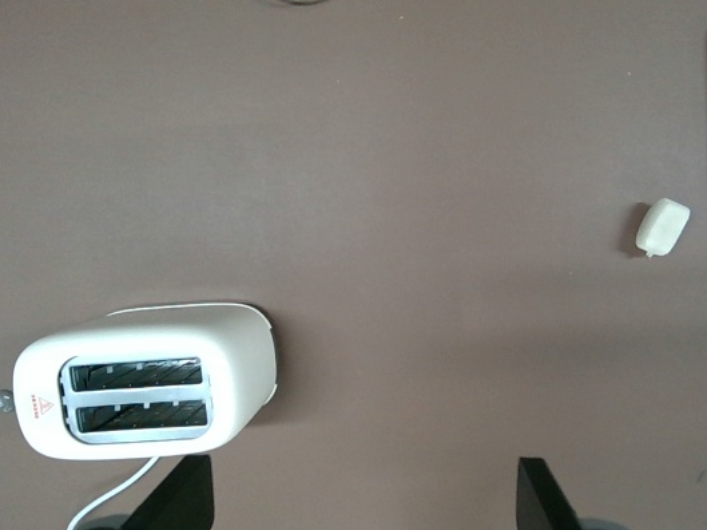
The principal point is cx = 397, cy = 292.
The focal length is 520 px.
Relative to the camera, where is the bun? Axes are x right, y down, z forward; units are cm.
(30.3, -7.5, 59.1)

